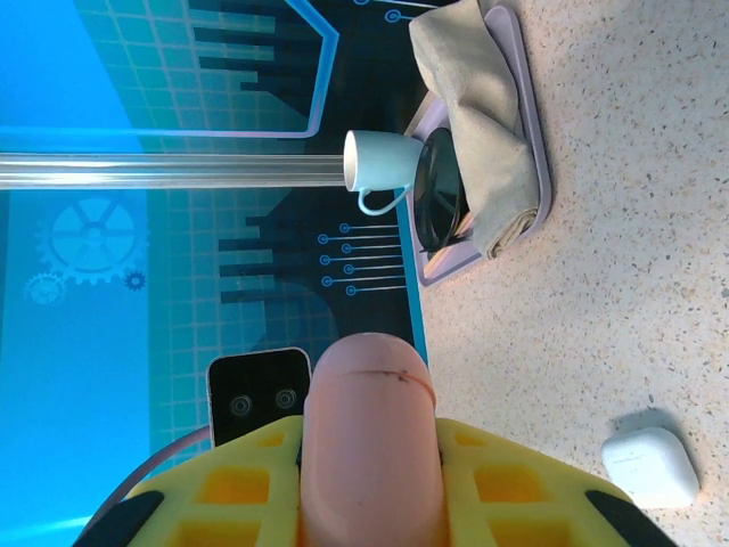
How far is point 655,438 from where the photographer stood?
0.870ft

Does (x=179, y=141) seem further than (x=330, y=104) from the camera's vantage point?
Yes

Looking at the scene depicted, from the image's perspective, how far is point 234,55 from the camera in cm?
51.7

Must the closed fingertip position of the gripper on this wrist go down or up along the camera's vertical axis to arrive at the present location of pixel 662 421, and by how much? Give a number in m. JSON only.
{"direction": "down", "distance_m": 0.056}

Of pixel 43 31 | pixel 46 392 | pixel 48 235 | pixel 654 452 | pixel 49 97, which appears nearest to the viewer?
pixel 654 452

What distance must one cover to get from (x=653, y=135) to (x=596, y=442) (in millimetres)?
222

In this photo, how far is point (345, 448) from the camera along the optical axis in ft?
0.199

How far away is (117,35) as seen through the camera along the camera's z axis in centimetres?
47.2

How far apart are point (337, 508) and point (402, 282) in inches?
28.45

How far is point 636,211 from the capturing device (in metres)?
0.289

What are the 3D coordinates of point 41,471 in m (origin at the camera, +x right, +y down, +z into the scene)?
(-0.440, 0.262, 0.598)

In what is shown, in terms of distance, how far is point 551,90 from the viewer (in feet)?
1.193

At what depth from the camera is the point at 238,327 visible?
698 millimetres

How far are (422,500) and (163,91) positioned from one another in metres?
0.629

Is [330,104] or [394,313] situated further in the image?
[394,313]

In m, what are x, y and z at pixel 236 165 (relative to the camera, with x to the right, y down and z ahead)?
(-0.214, -0.185, 0.733)

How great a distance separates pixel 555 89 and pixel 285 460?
14.93 inches

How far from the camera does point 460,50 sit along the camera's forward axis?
1.334 feet

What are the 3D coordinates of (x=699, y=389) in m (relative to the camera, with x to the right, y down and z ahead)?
(0.191, 0.064, 0.253)

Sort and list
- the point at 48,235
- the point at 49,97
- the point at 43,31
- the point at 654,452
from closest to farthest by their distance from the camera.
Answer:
the point at 654,452 → the point at 43,31 → the point at 49,97 → the point at 48,235

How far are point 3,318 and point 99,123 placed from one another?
0.310 m

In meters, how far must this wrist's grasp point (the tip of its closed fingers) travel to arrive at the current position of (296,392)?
0.095

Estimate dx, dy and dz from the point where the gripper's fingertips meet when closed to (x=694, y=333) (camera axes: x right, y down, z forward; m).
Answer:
(0.188, -0.003, 0.161)

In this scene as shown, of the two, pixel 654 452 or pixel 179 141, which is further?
pixel 179 141

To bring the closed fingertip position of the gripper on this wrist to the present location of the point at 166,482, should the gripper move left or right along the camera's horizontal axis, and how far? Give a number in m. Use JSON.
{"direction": "left", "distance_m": 0.031}

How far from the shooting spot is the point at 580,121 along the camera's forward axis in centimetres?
33.4

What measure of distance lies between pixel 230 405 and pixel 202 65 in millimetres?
485
